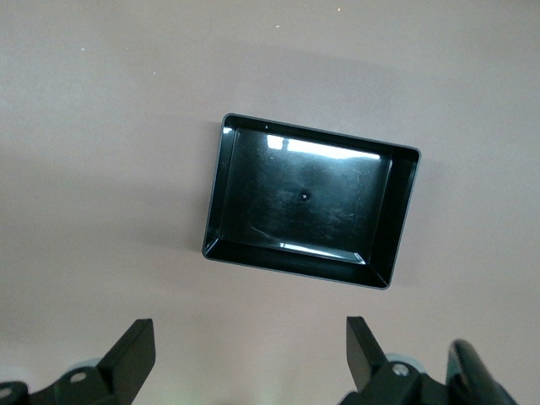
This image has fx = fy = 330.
### I need to know if point [526, 255] is closer than 0.5 m to the camera. (Y/N)
N.

### Estimate depth: point [171, 47]. Report lengths in meters. Number only.
0.591

### Depth estimate for point [190, 368], please. Report lengths in meters. Number only.
0.683

### what depth is point [183, 177] at
Report lengths in meters. Number only.
0.626

### Say how far point [183, 177] is from point [190, 368]. Report lengths in meters. Number only.
0.401

